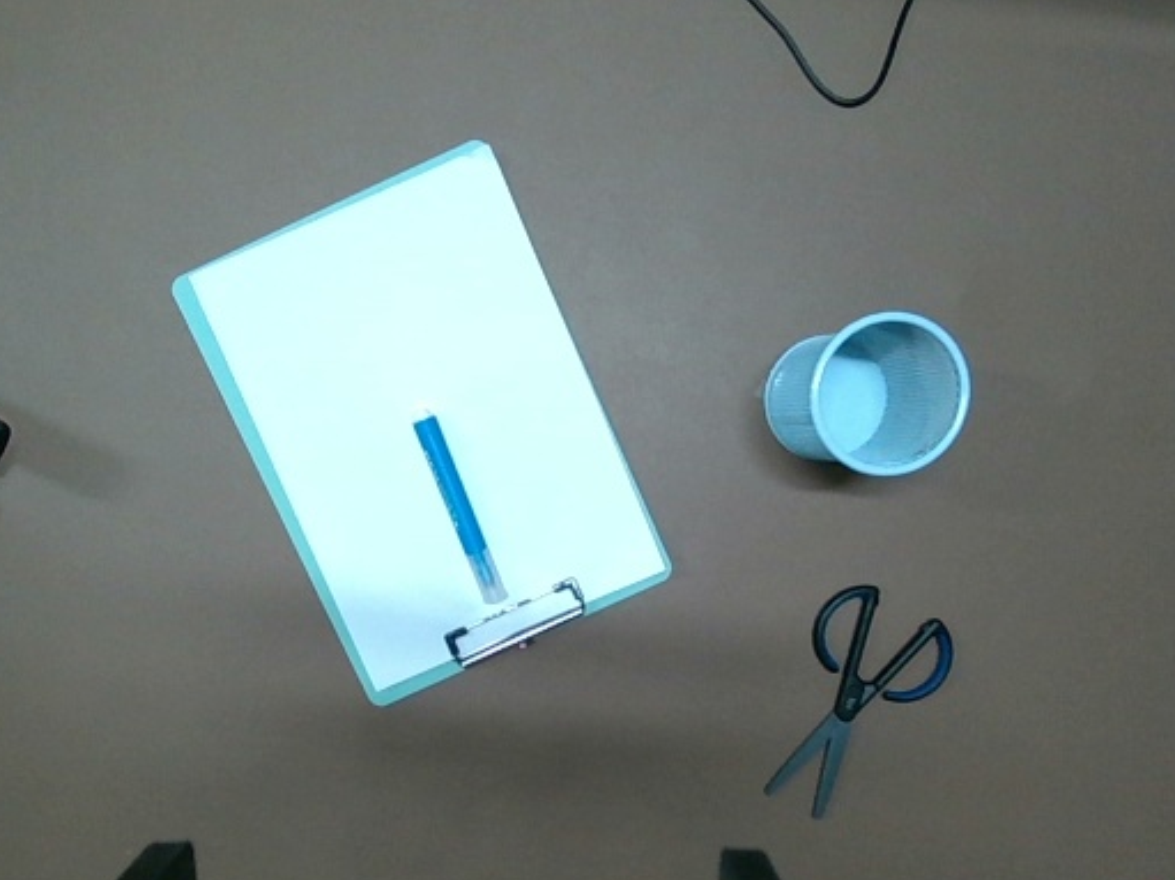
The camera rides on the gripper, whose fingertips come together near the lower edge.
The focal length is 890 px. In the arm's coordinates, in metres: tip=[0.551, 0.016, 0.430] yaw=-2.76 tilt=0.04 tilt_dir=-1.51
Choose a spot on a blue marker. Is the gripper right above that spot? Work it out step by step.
Blue marker: at (431, 435)
Where the gripper would land: (495, 586)
Gap right in the image ≈ -0.039 m
Gap up in the image ≈ 0.100 m
Image right, in the arm's axes = (cos(yaw), sin(yaw)) = (cos(-2.76), sin(-2.76)) = (-0.928, -0.372)
Image up, in the arm's axes = (-sin(yaw), cos(yaw)) = (0.372, -0.928)
Move = gap right × image right + gap up × image up = -0.039 × (-0.928, -0.372) + 0.100 × (0.372, -0.928) = (0.073, -0.078) m
New position = tip + move = (0.551, 0.016) + (0.073, -0.078) = (0.624, -0.062) m
Distance to move = √(0.073² + (-0.078)²) = 0.107 m
Lined up (within 0.02 m)? 0.107 ≥ 0.02, so no
